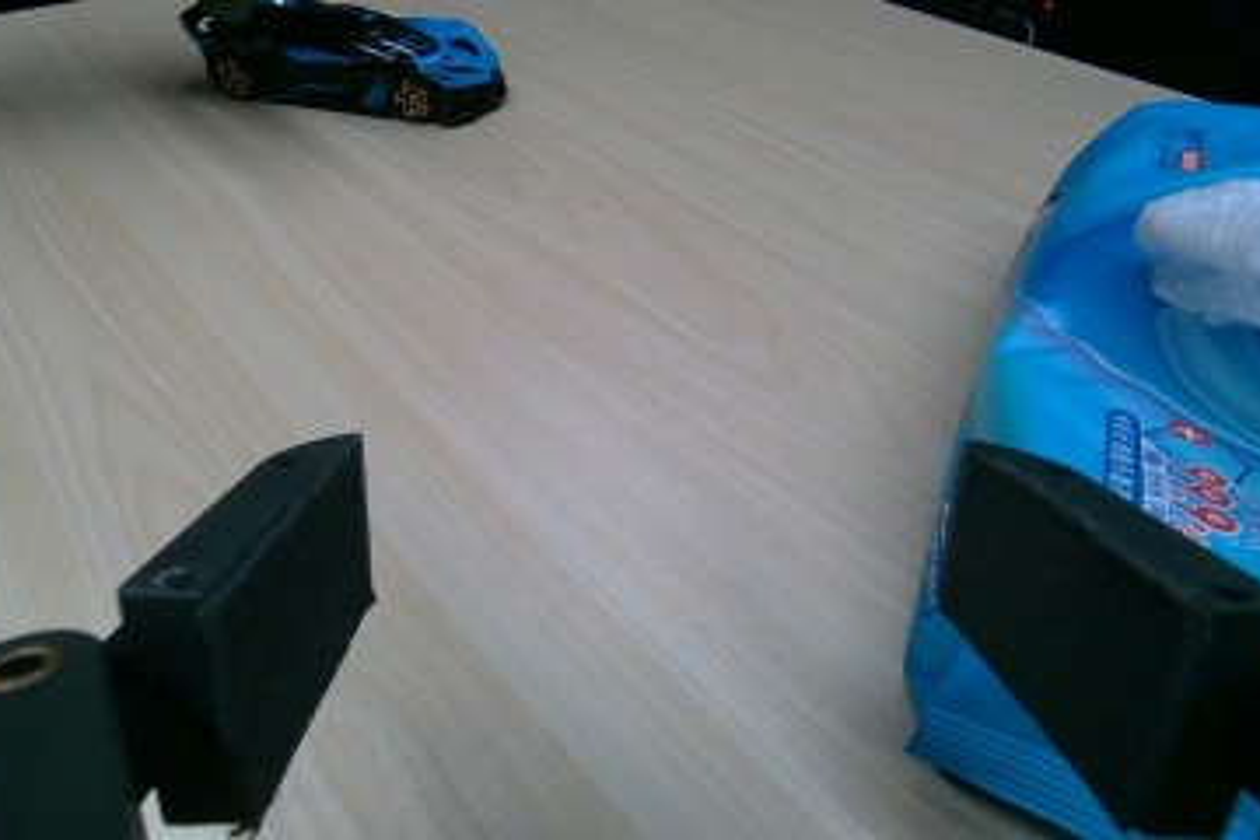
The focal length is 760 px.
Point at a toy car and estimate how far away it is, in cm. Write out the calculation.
Pixel: (341, 57)
Edges: (191, 36), (503, 80)
Apparent size = sqrt((503 - 191)^2 + (80 - 36)^2) = 315 px
True size: about 14.7 cm
Distance = focal length * true size / apparent size = 760 * 14.7 / 315 = 35.5 cm
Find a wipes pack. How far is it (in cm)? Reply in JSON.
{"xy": [1146, 390], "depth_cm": 15.5}
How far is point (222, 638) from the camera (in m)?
0.061
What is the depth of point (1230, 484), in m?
0.133
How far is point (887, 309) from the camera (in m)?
0.266
